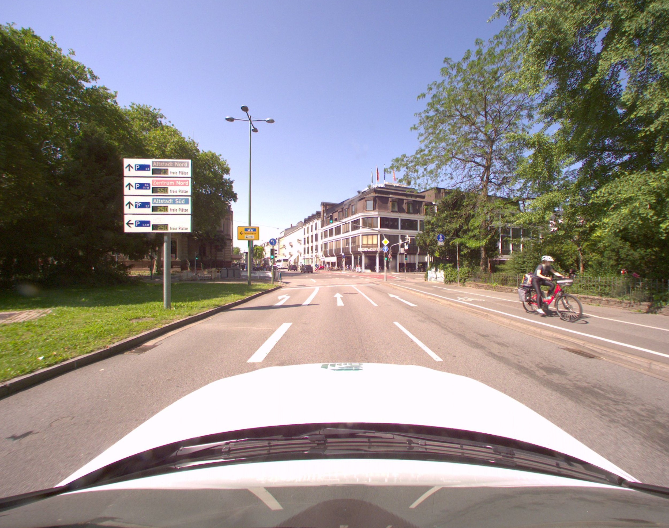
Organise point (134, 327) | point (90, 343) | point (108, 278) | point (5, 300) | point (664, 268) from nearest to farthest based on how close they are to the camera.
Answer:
point (90, 343), point (134, 327), point (664, 268), point (5, 300), point (108, 278)

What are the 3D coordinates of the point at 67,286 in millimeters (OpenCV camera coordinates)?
(-13556, 1107, 13427)

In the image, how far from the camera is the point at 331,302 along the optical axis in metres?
10.9

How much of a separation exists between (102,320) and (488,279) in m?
18.3

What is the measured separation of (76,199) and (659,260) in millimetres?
23469

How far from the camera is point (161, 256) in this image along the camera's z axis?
4164 centimetres

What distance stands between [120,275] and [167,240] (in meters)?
3.30

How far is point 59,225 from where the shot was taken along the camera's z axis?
1162cm

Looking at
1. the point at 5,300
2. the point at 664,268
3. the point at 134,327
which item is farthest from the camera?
the point at 5,300

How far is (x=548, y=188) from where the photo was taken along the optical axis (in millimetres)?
11219

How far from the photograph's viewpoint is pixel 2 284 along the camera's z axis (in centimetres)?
1352

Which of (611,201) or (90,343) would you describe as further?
(611,201)

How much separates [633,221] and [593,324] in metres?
2.81

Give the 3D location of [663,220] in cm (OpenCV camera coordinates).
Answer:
(853, -111, 658)

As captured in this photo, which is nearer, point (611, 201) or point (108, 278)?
point (611, 201)

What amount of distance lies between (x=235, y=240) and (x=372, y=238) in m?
34.1

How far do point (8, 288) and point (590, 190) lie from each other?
27169mm

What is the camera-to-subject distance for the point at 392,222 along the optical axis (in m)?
50.5

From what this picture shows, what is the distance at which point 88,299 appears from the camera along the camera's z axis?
10066mm

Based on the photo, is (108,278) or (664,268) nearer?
(664,268)

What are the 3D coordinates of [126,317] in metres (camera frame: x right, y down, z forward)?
(-5.55, 1.41, 7.03)

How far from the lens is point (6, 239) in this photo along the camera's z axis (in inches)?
444

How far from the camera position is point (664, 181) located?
21.1 feet
